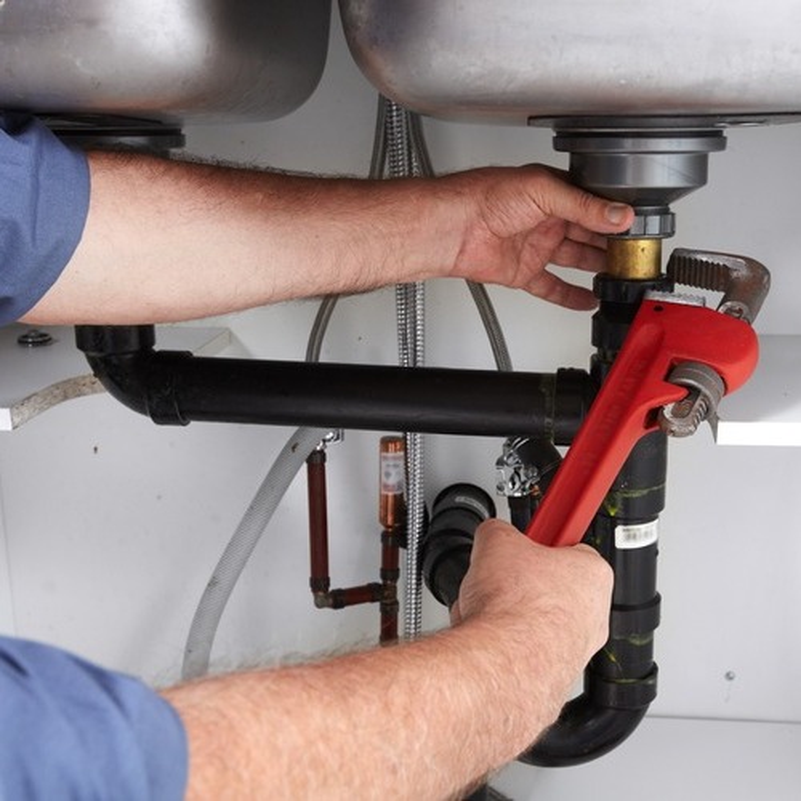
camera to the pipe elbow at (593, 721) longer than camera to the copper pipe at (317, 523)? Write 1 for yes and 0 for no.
0
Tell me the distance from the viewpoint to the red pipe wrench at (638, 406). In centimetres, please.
99.5 centimetres
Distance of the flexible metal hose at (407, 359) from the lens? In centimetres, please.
127.1 centimetres
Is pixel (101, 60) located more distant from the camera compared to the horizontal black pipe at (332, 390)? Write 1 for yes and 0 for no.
0
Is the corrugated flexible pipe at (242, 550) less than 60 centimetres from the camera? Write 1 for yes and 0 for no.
0
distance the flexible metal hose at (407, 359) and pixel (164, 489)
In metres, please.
0.299 metres
